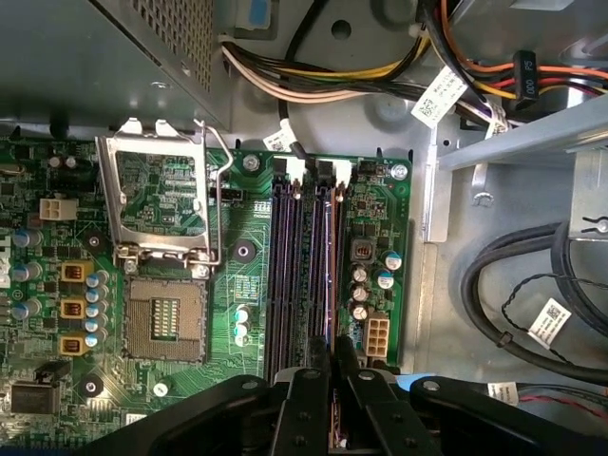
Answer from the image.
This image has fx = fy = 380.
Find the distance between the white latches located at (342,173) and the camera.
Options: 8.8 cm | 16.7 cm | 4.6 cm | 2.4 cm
16.7 cm
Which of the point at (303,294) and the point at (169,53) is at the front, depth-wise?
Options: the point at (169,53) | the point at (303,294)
the point at (169,53)
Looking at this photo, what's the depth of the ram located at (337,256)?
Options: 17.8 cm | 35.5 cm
17.8 cm
